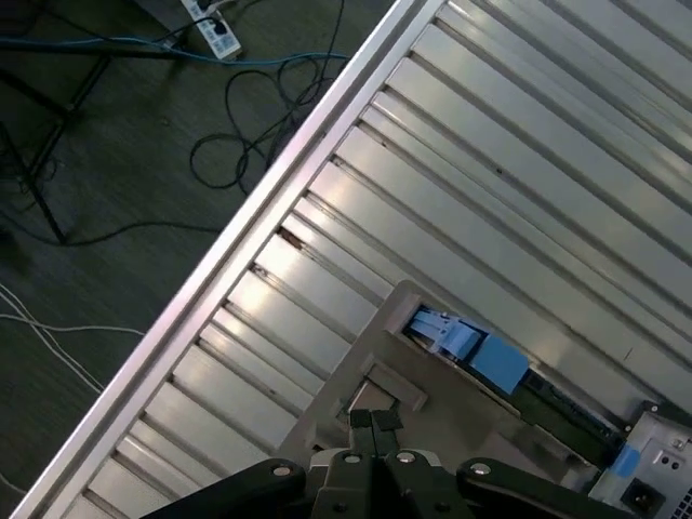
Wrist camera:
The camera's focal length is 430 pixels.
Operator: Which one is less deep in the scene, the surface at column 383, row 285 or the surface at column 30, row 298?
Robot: The surface at column 383, row 285
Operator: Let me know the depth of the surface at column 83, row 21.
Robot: About 1190 mm
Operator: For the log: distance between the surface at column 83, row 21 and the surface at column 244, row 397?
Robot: About 1311 mm
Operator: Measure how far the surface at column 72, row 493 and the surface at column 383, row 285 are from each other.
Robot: About 320 mm
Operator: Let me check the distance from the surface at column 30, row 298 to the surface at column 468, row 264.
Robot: About 1269 mm
